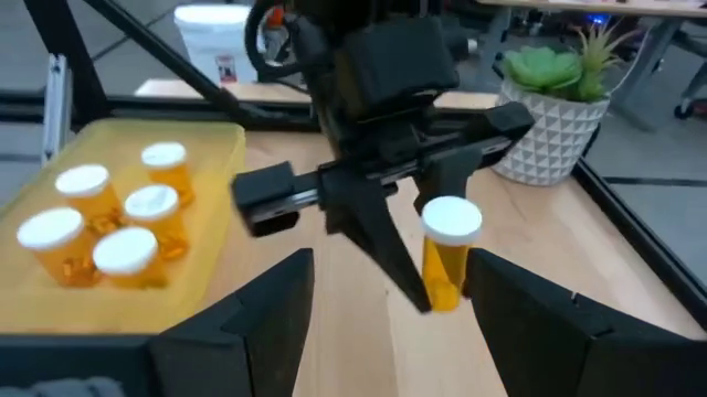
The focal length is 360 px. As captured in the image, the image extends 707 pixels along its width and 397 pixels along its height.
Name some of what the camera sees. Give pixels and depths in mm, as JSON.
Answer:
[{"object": "bottle", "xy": [449, 265], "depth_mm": 164}]

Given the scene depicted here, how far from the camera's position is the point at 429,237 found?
0.527 feet

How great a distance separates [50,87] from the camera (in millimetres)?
475

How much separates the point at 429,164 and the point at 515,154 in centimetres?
31.8

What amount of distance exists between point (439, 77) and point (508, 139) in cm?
8.5

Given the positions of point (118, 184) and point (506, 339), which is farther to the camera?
point (118, 184)

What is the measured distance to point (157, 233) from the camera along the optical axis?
1.081ft

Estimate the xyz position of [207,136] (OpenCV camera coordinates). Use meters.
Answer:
(-0.185, -0.080, 0.446)

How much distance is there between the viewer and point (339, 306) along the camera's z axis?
1.095ft

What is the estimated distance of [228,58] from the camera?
6.874 ft

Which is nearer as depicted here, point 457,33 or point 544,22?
point 457,33

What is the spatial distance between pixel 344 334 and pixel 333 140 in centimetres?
18.3

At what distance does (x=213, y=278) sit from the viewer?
34.9 centimetres

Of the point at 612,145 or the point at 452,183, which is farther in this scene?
the point at 612,145

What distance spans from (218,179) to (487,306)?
428 millimetres

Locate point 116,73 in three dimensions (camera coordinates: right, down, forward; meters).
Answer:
(-1.658, -0.884, 2.465)

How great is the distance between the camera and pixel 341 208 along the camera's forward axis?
0.636ft

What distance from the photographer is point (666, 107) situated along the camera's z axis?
2.72 m
